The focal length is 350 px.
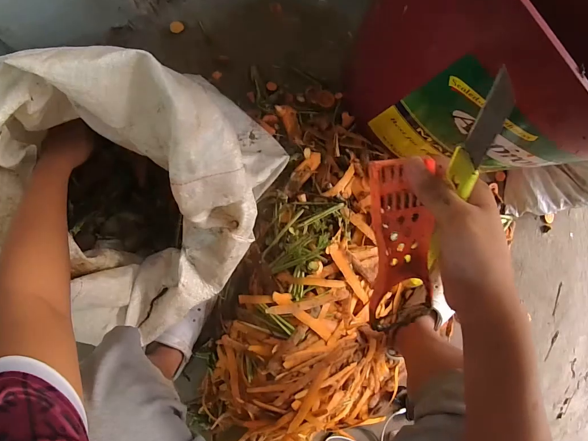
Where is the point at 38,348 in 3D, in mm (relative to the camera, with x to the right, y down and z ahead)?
(-182, 94, 192)

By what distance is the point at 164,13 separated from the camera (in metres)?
0.629

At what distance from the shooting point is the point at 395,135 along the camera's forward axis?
1.757 feet

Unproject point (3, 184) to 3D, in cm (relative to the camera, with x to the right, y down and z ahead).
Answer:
(-35.5, -4.5, 32.0)

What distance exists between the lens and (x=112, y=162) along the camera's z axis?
51.9cm

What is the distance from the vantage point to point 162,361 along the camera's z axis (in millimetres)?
555

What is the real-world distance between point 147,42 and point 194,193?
0.486 m

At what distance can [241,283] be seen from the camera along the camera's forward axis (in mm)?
640

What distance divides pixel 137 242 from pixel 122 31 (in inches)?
18.06

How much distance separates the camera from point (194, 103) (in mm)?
299

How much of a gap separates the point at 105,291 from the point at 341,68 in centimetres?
59.0

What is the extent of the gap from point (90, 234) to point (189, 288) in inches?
8.77

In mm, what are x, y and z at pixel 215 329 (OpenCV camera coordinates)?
(-144, 203, 620)

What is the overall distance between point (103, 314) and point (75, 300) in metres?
0.082

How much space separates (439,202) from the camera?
19.0 centimetres

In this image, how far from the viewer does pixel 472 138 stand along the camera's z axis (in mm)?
377

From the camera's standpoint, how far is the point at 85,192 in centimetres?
53.1

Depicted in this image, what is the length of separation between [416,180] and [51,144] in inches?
17.40
